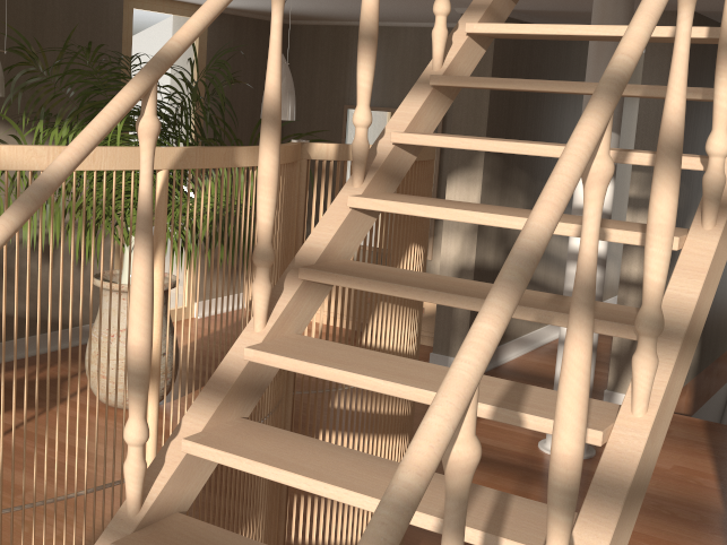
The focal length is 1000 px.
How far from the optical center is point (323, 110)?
832cm

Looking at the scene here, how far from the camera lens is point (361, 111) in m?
2.70

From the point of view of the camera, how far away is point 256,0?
6.76m

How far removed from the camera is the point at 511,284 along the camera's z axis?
129cm

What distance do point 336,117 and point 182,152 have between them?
19.8ft

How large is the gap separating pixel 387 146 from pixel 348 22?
5492 mm

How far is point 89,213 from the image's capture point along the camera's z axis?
5.29 m

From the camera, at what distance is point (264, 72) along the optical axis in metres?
8.19

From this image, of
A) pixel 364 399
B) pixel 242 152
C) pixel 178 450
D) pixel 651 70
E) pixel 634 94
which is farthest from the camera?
pixel 651 70

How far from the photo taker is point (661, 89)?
262 cm

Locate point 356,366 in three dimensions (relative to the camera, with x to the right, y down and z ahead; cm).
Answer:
(-2, 21, 226)

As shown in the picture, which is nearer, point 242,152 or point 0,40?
point 242,152

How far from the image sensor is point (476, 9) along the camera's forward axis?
324cm

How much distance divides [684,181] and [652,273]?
14.6 ft

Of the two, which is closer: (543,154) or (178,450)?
(178,450)

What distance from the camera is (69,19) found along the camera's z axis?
634 centimetres

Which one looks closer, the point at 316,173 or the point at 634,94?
the point at 634,94

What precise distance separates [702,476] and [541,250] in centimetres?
427

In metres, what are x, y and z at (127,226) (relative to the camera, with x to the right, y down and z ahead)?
(-1.31, -0.25, 5.49)

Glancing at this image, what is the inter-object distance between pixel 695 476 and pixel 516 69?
292cm

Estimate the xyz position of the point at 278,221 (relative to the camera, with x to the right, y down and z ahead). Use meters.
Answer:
(-0.24, -0.14, 2.77)

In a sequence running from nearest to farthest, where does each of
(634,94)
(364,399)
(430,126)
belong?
(634,94) → (430,126) → (364,399)

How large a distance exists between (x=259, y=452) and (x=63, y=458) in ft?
9.52
